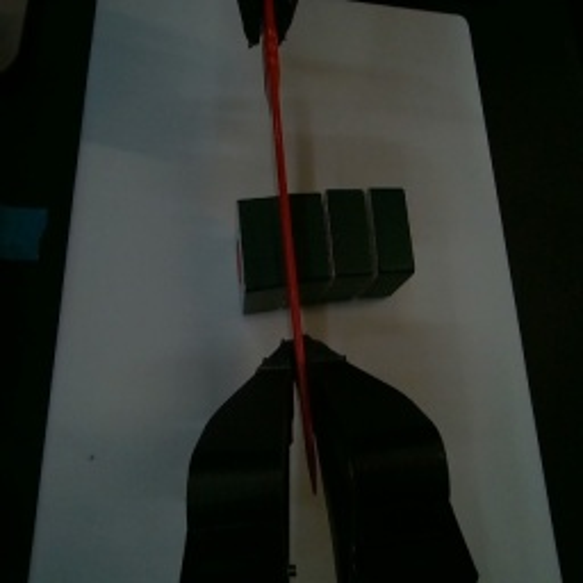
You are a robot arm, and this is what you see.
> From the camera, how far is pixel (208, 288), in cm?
19.3cm
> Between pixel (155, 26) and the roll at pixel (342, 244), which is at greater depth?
pixel (155, 26)
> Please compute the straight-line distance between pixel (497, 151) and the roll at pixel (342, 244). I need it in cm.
14.7cm
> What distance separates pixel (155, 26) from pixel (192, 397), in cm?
17.9cm
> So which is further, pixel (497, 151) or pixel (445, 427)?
pixel (497, 151)
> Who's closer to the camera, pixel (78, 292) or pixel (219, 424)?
pixel (219, 424)
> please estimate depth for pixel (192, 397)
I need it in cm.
18.0cm
